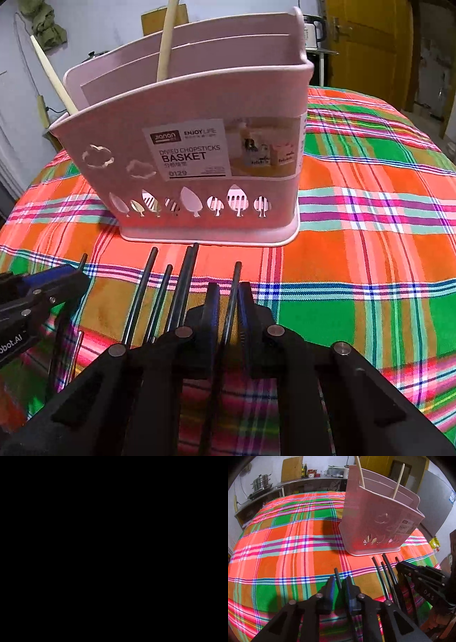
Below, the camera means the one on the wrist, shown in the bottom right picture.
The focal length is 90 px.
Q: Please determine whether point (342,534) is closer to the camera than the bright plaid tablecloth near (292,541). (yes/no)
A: No.
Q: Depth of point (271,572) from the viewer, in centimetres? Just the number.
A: 10.7
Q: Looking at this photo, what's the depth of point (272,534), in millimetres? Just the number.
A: 149
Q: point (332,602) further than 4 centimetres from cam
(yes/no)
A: Yes.
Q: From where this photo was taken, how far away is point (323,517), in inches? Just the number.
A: 7.7
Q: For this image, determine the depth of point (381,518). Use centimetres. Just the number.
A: 9.7
